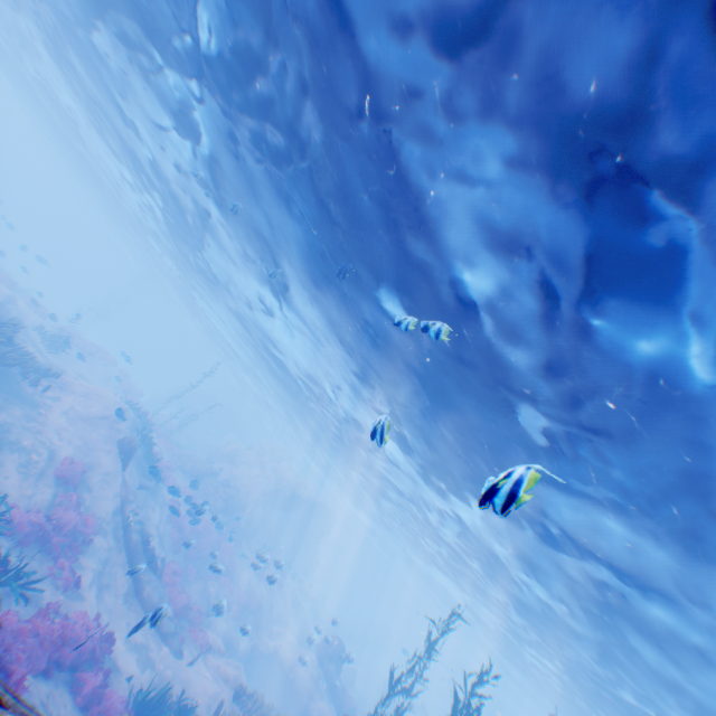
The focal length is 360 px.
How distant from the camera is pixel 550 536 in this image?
13.5 meters

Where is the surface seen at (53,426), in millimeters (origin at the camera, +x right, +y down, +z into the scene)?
(-13479, 3042, 15828)

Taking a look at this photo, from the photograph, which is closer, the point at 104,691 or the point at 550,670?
the point at 104,691

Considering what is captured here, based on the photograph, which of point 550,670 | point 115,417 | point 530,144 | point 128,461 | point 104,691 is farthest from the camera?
point 550,670

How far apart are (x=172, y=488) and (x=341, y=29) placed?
49.8 ft

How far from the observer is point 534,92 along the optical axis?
5.32 meters

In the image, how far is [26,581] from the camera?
33.2 feet

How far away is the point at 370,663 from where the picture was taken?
4034cm

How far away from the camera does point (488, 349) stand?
9594mm

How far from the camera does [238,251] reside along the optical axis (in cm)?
1936

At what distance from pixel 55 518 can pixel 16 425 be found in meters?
4.40

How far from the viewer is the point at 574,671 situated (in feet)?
72.9

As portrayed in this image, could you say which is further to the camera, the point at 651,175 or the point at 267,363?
the point at 267,363

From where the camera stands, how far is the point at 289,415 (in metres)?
42.7

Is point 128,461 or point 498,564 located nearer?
point 128,461

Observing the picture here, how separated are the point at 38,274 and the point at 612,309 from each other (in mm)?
76631

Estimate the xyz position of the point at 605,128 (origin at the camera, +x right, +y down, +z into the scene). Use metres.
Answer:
(3.44, -3.19, 4.97)

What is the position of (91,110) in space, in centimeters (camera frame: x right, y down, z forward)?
(-1744, -1620, 2341)

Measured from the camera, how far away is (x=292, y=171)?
36.4 ft

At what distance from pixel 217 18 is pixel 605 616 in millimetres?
24069

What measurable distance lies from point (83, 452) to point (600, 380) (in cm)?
1991

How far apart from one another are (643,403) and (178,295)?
52356 mm

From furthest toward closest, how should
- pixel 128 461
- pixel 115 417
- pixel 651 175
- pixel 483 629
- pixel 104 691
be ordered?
1. pixel 483 629
2. pixel 115 417
3. pixel 128 461
4. pixel 104 691
5. pixel 651 175
